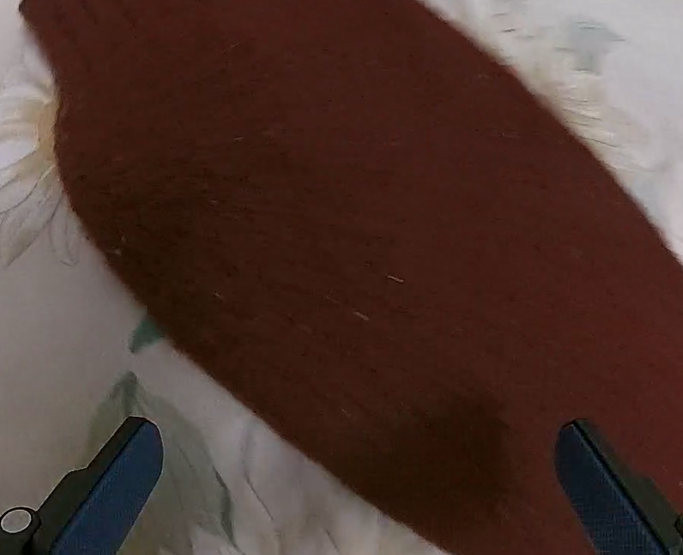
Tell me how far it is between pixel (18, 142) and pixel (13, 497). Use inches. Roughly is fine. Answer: 6 in
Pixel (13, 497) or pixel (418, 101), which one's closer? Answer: Pixel (13, 497)
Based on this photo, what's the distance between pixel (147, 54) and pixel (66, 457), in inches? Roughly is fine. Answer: 7 in
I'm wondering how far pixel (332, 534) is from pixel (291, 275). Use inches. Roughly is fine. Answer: 4 in
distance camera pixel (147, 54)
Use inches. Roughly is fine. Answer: 7 in
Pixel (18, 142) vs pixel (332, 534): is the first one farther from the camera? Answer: Yes
